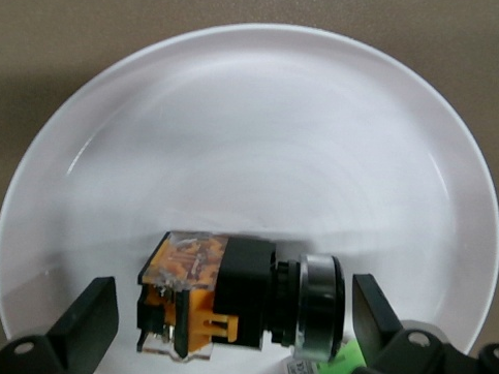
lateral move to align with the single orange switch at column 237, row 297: Right 0.3 cm.
